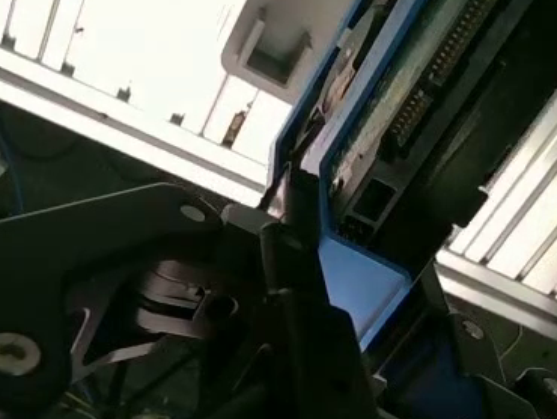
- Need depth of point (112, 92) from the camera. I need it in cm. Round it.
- About 43 centimetres from the camera.
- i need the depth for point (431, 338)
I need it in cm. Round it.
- 13 centimetres.
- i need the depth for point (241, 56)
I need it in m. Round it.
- About 0.38 metres.
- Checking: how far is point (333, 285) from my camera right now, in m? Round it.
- It's about 0.13 metres away.
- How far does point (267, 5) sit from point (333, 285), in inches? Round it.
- ~12 inches
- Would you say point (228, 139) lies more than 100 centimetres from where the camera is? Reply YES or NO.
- NO
